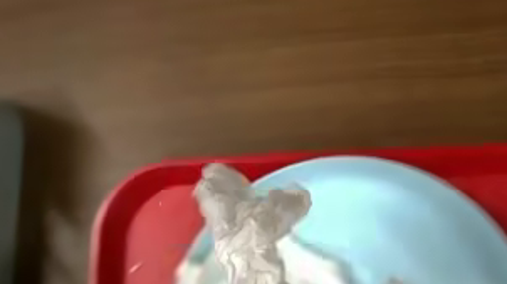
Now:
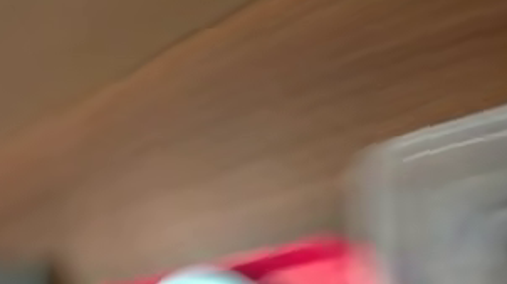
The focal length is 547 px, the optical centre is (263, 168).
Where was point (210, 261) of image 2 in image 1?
[359, 152]
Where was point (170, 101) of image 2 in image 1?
out of view
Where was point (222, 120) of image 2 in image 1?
out of view
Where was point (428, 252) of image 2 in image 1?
out of view
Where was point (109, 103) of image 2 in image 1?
out of view
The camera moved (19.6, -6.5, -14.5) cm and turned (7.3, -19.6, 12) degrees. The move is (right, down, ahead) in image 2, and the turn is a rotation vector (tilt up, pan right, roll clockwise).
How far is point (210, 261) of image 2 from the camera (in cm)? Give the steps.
In image 1: (359, 152)
Lens distortion: small
Corrected for the turn = (359, 152) rotated by (-7.3, 19.6, -12) degrees = (574, 181)
Parallax in x = 574 - 210 = 364 px
Pixels from centre = 574 - 263 = 311 px
Depth = (focal length × move right - pixels from centre × move ahead) / parallax = (547 × 19.6 - 311 × (-14.5)) / 364 = (10721.2 - (-4509.5)) / 364 = 15230.7 / 364 = 41.8 cm
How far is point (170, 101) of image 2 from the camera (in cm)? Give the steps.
In image 1: out of view, so can't triangulate
Depth by eye ≈ 48.7 cm
